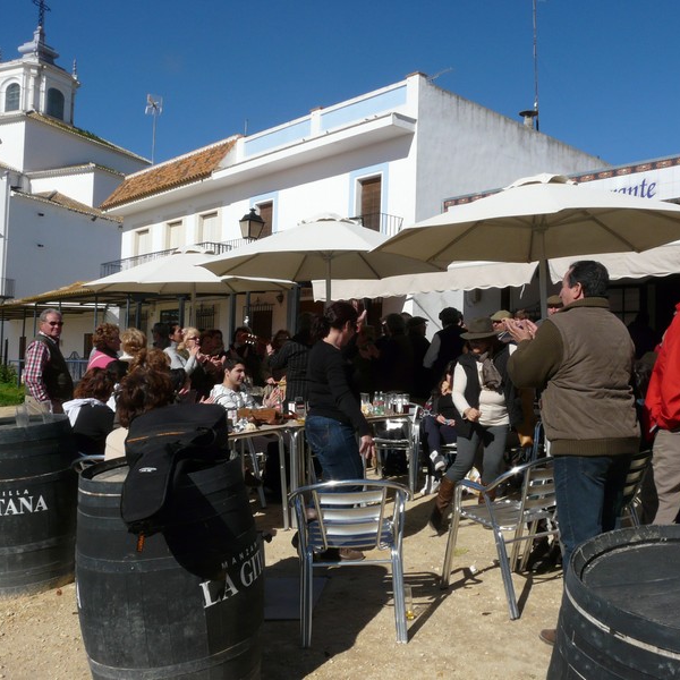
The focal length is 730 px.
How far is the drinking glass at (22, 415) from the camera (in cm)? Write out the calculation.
Edge pixels: (22, 404), (22, 427)
Physical span ~ 13.0 cm
Span in the image = 427 - 404 = 23 px
Distance from the camera = focal length * physical span / span in the image = 730 * 13.0 / 23 = 412.6 cm
